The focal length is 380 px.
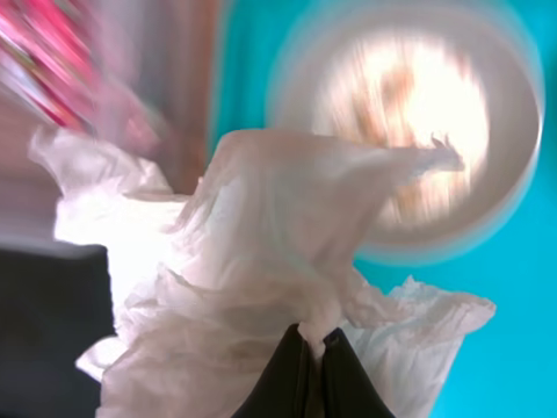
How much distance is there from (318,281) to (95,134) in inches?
7.85

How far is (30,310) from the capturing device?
273 mm

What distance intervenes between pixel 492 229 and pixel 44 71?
28.3 centimetres

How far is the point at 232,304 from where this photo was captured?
0.320 feet

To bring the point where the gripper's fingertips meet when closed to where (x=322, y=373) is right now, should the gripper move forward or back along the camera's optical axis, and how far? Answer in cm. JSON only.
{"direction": "back", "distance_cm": 1.8}

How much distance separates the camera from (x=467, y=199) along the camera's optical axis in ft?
0.623

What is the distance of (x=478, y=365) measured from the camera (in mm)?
215

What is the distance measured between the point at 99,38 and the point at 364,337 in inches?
8.93

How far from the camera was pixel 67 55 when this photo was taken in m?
0.238

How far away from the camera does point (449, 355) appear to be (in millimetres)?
121

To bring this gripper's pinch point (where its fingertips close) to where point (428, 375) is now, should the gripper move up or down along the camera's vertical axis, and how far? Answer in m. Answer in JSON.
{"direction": "down", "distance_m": 0.020}

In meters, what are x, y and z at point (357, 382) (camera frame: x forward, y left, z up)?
(0.063, -0.014, -0.030)

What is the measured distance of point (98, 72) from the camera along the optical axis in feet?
0.774

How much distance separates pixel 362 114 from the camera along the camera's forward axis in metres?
0.195

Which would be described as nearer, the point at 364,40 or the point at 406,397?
the point at 406,397

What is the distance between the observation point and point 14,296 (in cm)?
27.4

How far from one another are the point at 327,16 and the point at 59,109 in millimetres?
172

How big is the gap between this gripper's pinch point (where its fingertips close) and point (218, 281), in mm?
29

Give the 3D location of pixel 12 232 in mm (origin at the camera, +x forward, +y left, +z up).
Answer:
(266, 176, -16)

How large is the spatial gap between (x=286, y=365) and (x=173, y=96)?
0.638ft

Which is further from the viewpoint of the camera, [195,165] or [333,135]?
[195,165]

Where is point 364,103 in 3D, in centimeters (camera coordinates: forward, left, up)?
(19.5, -4.6, 5.5)

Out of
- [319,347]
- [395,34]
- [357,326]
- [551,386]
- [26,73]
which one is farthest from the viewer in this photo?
[26,73]

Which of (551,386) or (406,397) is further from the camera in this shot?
(551,386)

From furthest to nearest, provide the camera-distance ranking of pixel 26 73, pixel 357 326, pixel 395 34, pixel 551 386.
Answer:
1. pixel 26 73
2. pixel 551 386
3. pixel 395 34
4. pixel 357 326

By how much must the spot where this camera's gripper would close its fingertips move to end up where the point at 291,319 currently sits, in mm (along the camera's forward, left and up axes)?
(1, 5, 6)

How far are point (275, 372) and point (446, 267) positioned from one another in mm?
172
